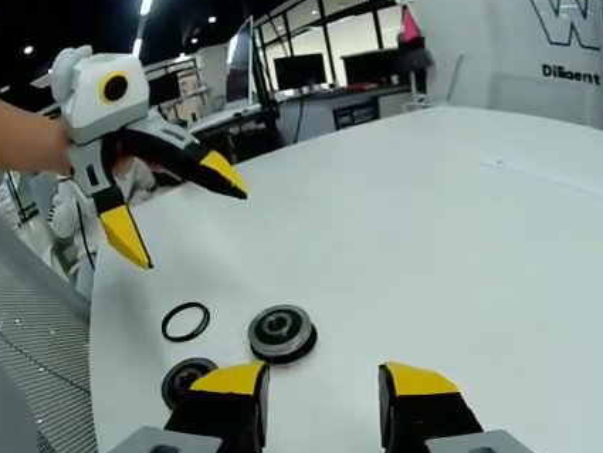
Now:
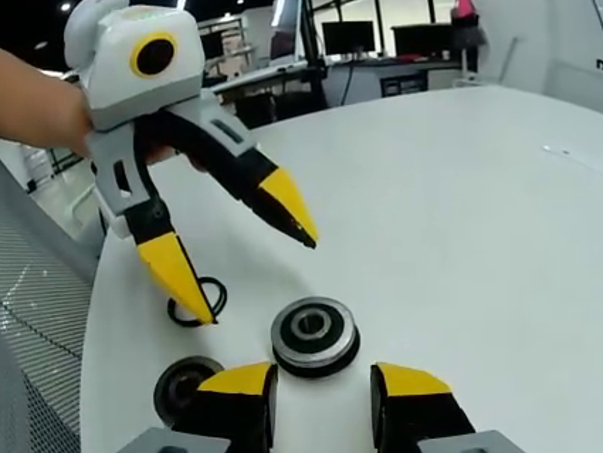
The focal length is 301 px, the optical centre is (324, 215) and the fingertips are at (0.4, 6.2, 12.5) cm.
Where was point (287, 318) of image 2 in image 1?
[259, 322]
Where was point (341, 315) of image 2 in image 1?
[299, 316]
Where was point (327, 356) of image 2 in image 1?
[291, 345]
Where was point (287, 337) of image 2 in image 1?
[260, 335]
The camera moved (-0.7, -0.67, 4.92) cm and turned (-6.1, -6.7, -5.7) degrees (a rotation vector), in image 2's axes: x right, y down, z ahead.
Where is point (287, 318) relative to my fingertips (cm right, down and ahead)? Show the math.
Same point in image 1: (259, 322)
Lens distortion: small
Corrected for the turn = (259, 322) rotated by (6.1, 6.7, 5.7) degrees = (288, 281)
Disparity in y = 281 - 318 = -37 px
Pixels from centre = 281 - 215 = 66 px
Depth = (focal length * move down - pixels from centre * move ahead) / disparity = (301 * (-0.67) - 66 * 4.92) / (-37) = (-201.67 - 324.72) / (-37) = -526.39 / (-37) = 14.2 cm
Right of the camera: about -1.8 cm
Down from the camera: about 5.1 cm
From the fingertips = (right, down, depth) - fingertips = (-1.8, 5.1, 14.2) - (0.4, 6.2, 12.5) = (-2.2, -1.1, 1.7) cm
If I closed now, would that point be between the fingertips? no
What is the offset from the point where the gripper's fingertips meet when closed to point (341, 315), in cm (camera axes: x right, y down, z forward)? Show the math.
Same point in image 1: (299, 316)
Lens distortion: small
Corrected for the turn = (299, 316) rotated by (6.1, 6.7, 5.7) degrees = (326, 280)
Disparity in y = 280 - 315 = -35 px
Pixels from centre = 280 - 215 = 65 px
Depth = (focal length * move down - pixels from centre * move ahead) / disparity = (301 * (-0.67) - 65 * 4.92) / (-35) = (-201.67 - 319.8) / (-35) = -521.47 / (-35) = 14.9 cm
Right of the camera: about 0.9 cm
Down from the camera: about 5.2 cm
From the fingertips = (right, down, depth) - fingertips = (0.9, 5.2, 14.9) - (0.4, 6.2, 12.5) = (0.5, -1.0, 2.4) cm
If I closed now, would that point be between the fingertips? no
